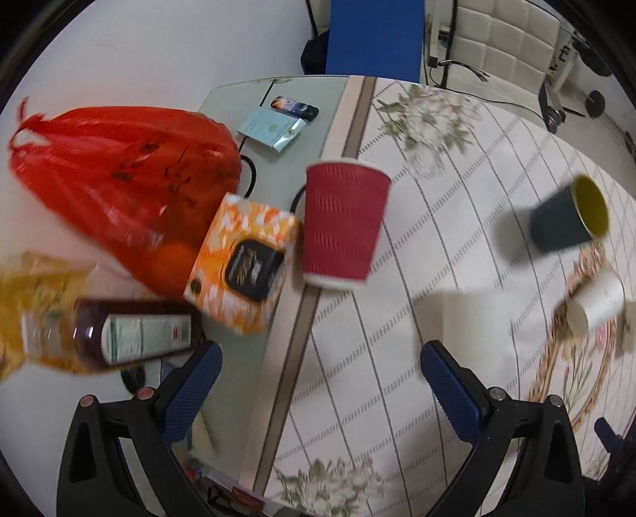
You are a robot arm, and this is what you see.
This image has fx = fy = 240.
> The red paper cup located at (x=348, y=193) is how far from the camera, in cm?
21.9 cm
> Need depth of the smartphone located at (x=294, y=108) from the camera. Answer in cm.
30.5 cm
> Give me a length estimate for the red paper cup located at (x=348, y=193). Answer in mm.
128 mm
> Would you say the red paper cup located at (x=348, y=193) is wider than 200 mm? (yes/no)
no
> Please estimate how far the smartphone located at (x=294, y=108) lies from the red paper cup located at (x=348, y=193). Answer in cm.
20.0 cm
